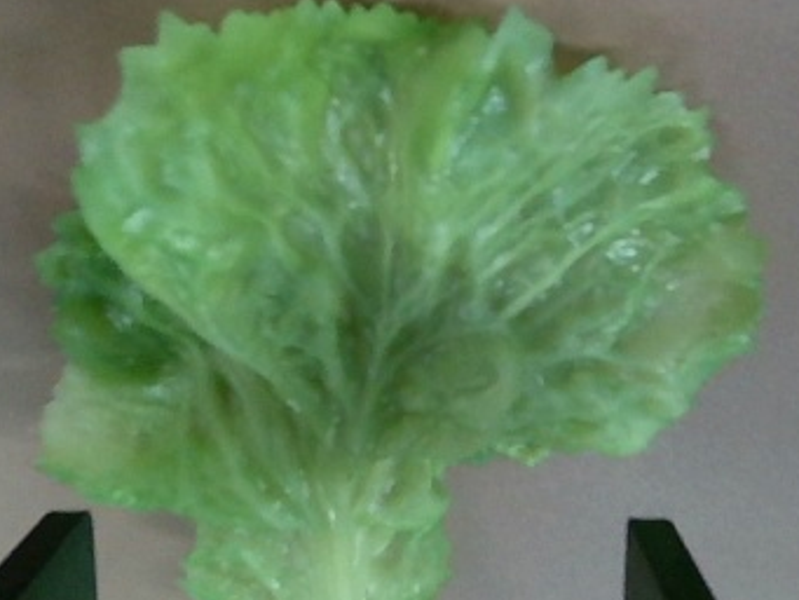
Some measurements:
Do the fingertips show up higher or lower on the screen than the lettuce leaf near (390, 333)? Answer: lower
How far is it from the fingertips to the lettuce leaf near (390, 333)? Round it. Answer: 2 inches
